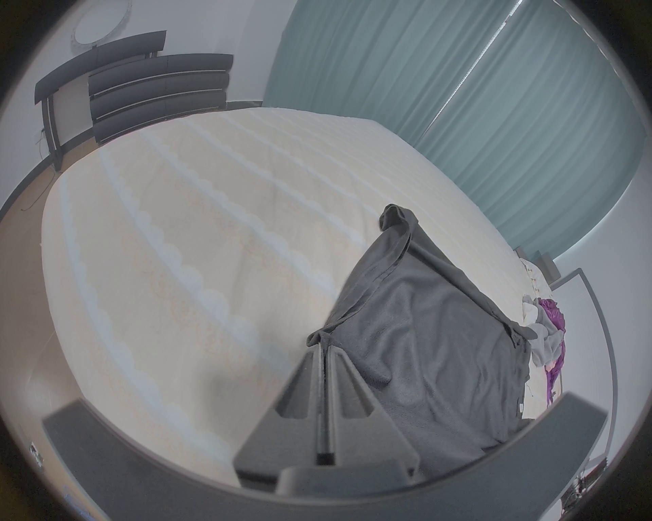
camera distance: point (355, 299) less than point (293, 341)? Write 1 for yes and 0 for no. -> 0
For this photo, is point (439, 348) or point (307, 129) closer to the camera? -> point (439, 348)
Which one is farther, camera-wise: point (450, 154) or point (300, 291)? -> point (450, 154)
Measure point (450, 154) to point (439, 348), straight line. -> 1513 mm
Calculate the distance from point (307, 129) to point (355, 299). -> 435 mm
